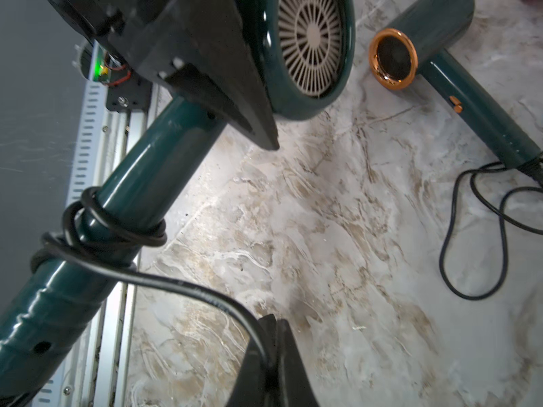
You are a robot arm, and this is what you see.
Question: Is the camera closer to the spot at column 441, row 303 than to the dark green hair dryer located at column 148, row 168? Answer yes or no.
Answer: no

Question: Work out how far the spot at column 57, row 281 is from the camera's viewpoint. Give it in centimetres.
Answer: approx. 11.4 cm

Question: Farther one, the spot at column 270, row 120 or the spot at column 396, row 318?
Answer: the spot at column 396, row 318

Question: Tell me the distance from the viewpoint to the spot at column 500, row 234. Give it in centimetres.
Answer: approx. 29.3 cm

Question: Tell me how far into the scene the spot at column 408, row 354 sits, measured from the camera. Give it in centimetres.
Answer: approx. 28.2 cm

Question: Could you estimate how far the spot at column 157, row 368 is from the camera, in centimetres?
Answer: approx. 30.7 cm

